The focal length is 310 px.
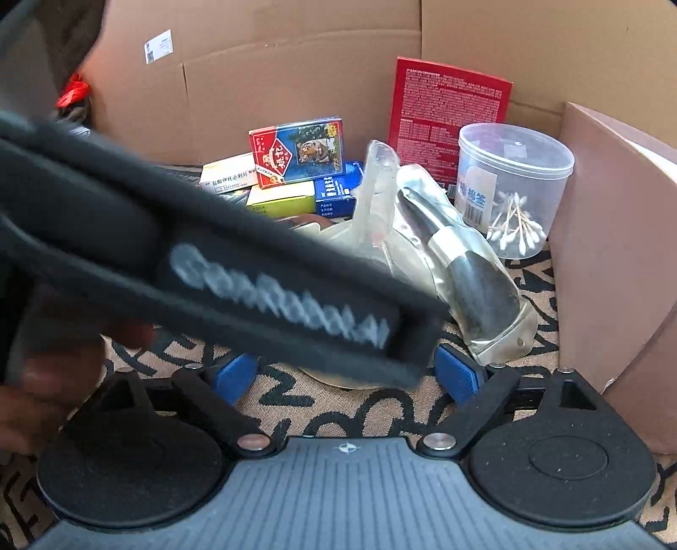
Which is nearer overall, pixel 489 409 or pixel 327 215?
pixel 489 409

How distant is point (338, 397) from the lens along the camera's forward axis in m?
0.142

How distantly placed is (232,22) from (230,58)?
54 millimetres

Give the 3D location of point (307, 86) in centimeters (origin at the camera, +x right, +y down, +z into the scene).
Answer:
(-4.7, -21.9, 32.4)

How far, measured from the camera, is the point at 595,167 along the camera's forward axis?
0.143 m

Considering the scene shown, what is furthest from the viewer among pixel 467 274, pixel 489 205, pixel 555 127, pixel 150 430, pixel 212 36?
pixel 212 36

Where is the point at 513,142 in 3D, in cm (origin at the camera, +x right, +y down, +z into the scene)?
(14.1, -11.1, 22.6)

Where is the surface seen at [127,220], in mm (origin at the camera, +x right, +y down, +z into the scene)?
(-30, -7, 36)

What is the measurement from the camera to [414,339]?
54 millimetres

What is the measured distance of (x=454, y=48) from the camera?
24.1cm

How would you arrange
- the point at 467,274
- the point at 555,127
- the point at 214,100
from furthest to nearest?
the point at 214,100 → the point at 555,127 → the point at 467,274

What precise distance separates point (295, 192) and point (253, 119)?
170 mm

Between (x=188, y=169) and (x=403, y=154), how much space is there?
0.359 m

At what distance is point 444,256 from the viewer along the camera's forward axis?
18.3 centimetres

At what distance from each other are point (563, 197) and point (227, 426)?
266 mm

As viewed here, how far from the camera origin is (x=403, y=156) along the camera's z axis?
28.3 cm

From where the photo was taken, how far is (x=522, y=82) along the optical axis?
232mm

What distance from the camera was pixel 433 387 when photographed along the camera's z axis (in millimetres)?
145

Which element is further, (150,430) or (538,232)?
(538,232)

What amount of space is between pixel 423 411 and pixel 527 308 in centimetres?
9.4

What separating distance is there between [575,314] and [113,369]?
27.4cm

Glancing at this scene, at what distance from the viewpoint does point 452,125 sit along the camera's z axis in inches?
9.79

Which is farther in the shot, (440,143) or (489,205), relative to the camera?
(440,143)
